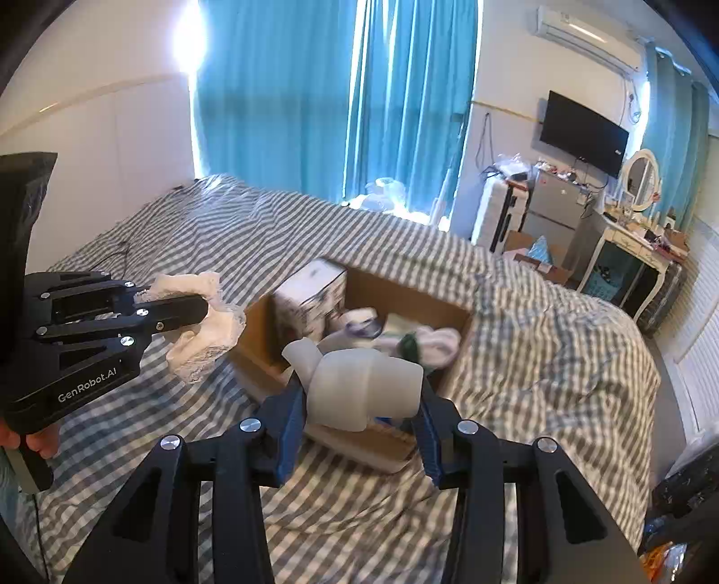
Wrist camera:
Now find how far the spot at pixel column 150, row 192 is from the spot at pixel column 434, row 249. Report lengths in cm.

94.9

What's the z-distance of the spot at pixel column 434, row 249 from the camera? Report lengths in cm.

54.4

What distance is there between the spot at pixel column 367, row 324 and the spot at pixel column 545, row 243? Report lengths in cm.

161.3

Q: distance between the spot at pixel column 583, row 410 and the spot at pixel column 172, row 158? Report lengths in cm.

129.7

closer one? the spot at pixel column 172, row 158 / the spot at pixel column 312, row 108

spot at pixel column 172, row 158

How far away does the spot at pixel column 150, row 192 sit from the point where this was shot? Report lengths in cm.

71.7

The spot at pixel column 545, row 243 vs the spot at pixel column 583, row 410, which is nearer the lens?

spot at pixel column 583, row 410

Please report the distance between the lens and the spot at pixel column 367, row 324. Report lengths in cm.

28.4

